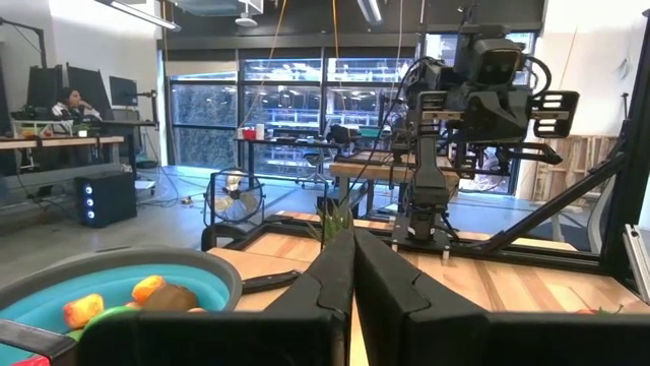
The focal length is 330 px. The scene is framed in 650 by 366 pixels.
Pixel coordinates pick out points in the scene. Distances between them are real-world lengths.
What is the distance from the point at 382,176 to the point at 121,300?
1.719 meters

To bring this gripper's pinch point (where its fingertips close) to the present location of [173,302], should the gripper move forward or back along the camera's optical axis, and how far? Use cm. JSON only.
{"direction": "forward", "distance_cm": 19.5}

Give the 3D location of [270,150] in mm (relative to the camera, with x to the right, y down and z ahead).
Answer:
(-781, -488, 4569)

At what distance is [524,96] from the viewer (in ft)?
1.215

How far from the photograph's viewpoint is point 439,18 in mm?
3967

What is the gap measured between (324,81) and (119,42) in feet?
9.131

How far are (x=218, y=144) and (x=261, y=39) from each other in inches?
65.29

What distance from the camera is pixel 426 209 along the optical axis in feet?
2.334

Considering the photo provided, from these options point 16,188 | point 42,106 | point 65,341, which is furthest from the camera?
point 42,106

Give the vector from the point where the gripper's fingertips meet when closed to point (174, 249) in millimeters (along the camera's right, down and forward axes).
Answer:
(-179, 51, 252)

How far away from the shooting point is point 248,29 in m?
4.623

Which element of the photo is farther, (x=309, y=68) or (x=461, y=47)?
(x=309, y=68)

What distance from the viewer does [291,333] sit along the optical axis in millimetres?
34

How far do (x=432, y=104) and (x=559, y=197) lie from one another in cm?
41.1

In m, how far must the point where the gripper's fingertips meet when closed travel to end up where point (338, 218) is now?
0.453

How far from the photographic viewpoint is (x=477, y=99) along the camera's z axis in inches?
14.84

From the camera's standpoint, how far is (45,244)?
2658mm

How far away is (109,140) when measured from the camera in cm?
335.1

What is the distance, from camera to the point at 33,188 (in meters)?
3.056

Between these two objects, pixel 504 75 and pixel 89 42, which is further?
pixel 89 42

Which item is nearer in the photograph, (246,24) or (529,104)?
(529,104)

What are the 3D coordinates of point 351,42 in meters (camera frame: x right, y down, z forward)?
(0.326, -1.884, 4.294)

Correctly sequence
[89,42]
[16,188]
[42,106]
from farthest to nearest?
[89,42] → [42,106] → [16,188]

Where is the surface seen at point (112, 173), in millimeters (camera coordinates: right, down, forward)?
(-2139, -128, 3250)

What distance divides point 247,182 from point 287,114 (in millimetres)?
1431

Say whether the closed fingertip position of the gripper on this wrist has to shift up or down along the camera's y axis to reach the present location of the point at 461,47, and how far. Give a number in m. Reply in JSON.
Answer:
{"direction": "up", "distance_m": 0.207}

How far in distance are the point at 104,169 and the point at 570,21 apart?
5147mm
